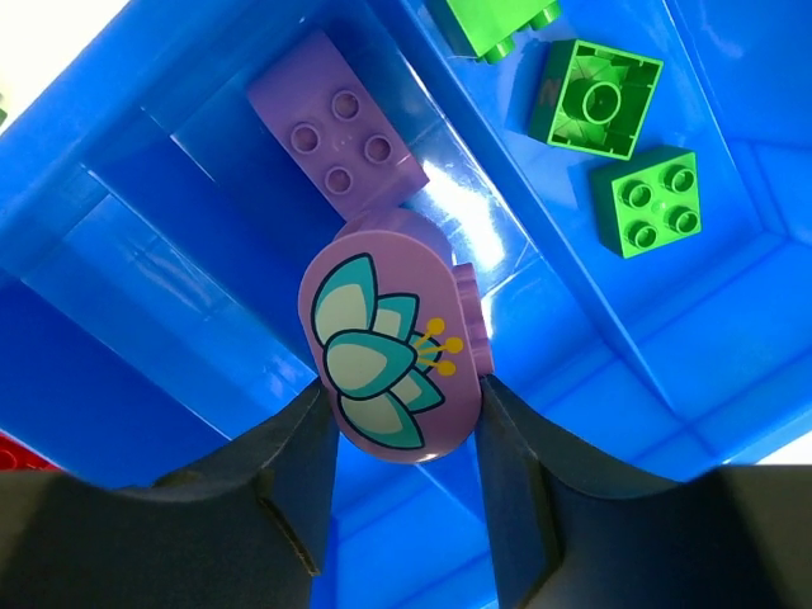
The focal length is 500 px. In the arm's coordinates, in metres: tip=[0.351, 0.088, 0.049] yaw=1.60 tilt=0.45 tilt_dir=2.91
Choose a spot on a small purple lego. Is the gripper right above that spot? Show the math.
Small purple lego: at (311, 100)
Spot straight below the gripper: (405, 383)
Gap right in the image ≈ -0.023 m
Gap up in the image ≈ 0.077 m
Image right, in the arm's axes = (cos(yaw), sin(yaw)) = (cos(1.60), sin(1.60)) = (-0.029, 1.000)
Image up, in the arm's axes = (-sin(yaw), cos(yaw)) = (-1.000, -0.029)
Move = gap right × image right + gap up × image up = -0.023 × (-0.029, 1.000) + 0.077 × (-1.000, -0.029) = (-0.076, -0.025) m
Target = tip + move = (0.351, 0.088) + (-0.076, -0.025) = (0.275, 0.063) m
Length of the move = √((-0.076)² + (-0.025)²) = 0.080 m
Lined up (within 0.02 m)? 0.080 ≥ 0.02, so no
